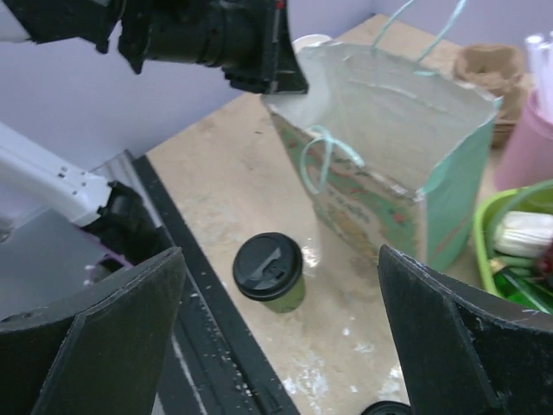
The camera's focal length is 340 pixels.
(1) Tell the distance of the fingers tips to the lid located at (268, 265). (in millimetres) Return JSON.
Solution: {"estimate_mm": 267}
